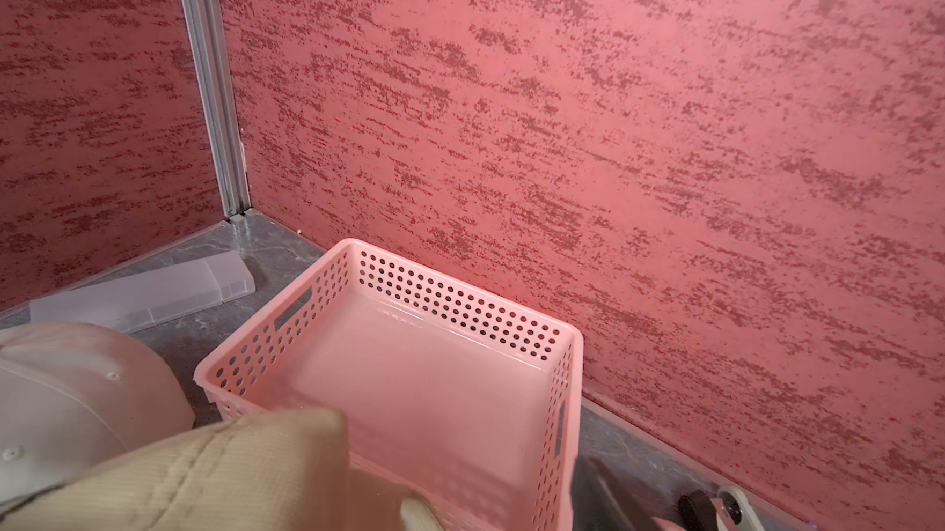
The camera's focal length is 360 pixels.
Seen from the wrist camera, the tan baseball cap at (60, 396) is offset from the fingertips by two hundred seventy-nine millimetres to the left.
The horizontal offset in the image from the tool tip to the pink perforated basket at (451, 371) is six millimetres to the left.
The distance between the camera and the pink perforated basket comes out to four hundred sixty-six millimetres.
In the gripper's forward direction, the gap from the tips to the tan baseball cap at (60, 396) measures one hundred twenty-seven millimetres.
